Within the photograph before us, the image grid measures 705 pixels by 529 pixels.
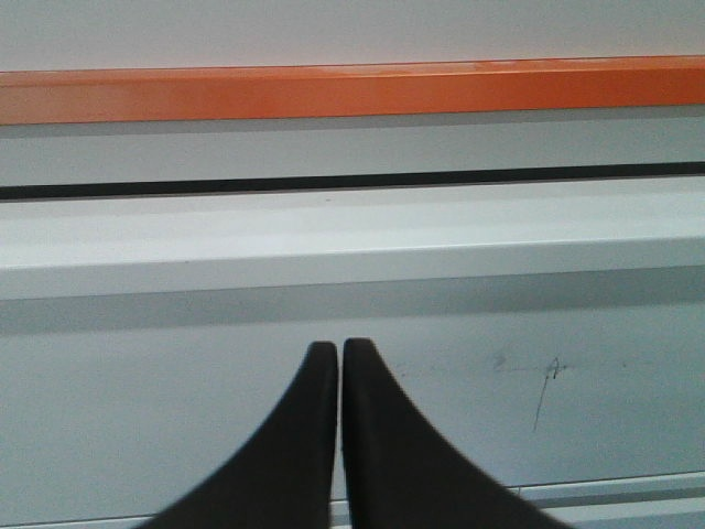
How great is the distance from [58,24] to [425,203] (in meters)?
0.206

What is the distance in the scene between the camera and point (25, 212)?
11.80 inches

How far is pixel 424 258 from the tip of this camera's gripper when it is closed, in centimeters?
16.5

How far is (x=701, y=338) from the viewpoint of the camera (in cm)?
33.5

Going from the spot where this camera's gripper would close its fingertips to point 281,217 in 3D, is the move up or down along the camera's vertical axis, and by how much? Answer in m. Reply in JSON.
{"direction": "up", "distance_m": 0.042}

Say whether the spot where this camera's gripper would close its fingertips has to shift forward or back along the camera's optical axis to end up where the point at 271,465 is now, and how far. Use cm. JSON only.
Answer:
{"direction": "back", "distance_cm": 4.9}

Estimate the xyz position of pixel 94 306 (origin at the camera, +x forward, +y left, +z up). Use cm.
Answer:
(28.9, 13.0, -3.5)

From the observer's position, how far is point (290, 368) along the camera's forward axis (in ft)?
1.039

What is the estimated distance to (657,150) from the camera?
321mm

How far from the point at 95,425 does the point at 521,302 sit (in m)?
0.265

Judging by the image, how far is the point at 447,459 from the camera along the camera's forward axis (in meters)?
0.073

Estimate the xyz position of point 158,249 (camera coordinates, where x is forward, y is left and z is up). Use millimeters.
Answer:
(274, 91, -5)

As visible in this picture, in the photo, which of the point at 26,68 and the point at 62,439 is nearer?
the point at 26,68

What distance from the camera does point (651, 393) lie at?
0.353 metres

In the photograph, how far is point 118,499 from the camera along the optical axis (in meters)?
0.368

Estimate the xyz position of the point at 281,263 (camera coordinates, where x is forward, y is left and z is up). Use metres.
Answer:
(0.273, 0.029, -0.012)

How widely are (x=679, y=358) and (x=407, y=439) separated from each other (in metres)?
0.334

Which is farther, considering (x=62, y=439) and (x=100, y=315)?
(x=62, y=439)

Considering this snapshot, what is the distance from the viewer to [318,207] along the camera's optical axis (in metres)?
0.298

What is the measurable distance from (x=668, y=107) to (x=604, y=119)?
0.113 ft

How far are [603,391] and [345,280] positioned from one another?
0.193 metres

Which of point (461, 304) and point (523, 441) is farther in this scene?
point (523, 441)

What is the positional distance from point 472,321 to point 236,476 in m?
0.259

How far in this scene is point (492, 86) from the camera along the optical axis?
278 mm

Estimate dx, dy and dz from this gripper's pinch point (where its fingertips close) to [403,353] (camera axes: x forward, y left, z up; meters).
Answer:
(0.198, -0.037, -0.036)
